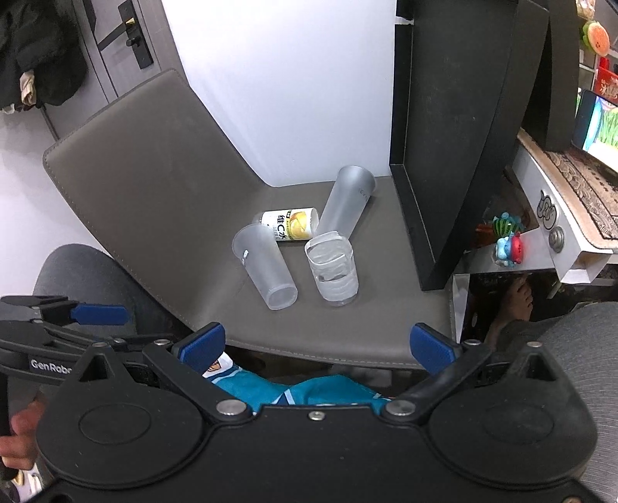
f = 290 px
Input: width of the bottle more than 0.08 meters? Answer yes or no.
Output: no
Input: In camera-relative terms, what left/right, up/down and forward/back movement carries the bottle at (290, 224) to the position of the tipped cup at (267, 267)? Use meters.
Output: left: 0.031, then down: 0.078, then back: 0.073
